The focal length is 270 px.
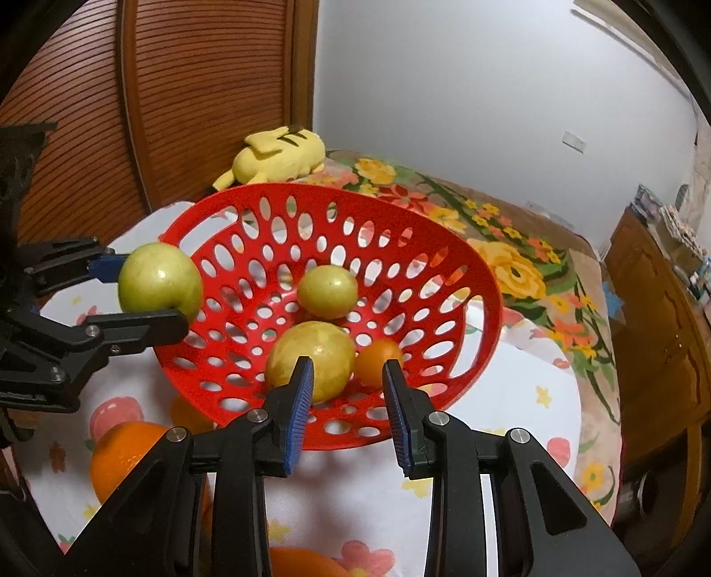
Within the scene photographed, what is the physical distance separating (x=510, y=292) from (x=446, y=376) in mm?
695

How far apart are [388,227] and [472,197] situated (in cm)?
103.5

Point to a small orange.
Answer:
(378, 362)

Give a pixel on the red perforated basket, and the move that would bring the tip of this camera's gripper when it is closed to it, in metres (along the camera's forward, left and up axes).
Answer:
(489, 284), offset (0.039, -0.094, 0.043)

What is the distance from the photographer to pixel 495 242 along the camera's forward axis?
87.2 cm

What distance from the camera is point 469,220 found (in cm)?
95.4

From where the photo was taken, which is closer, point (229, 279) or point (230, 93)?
point (229, 279)

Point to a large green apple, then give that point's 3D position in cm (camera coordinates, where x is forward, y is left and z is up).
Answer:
[158,282], at (10.6, 9.0, 0.6)

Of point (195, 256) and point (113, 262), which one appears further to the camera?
point (195, 256)

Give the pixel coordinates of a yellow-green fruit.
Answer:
[310,355]

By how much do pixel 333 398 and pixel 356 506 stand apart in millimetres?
85

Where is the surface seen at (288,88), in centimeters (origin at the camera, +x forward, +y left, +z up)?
(90.8, 26.1, 88.3)

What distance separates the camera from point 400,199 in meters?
1.01

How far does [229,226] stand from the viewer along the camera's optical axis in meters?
0.23

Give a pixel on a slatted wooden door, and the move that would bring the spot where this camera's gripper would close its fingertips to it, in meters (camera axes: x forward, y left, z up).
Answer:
[200,89], offset (0.465, 0.478, 0.694)

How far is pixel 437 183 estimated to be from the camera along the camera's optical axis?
112.4 centimetres

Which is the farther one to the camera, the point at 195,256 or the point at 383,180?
the point at 383,180

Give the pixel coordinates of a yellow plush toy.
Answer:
(279, 155)

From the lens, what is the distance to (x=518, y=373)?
23.1 cm

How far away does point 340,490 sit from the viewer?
15.9 centimetres

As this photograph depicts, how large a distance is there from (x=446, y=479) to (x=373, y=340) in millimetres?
195

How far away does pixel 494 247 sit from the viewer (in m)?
0.85

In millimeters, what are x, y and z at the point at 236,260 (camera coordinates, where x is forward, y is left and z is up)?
(238, 104, 31)
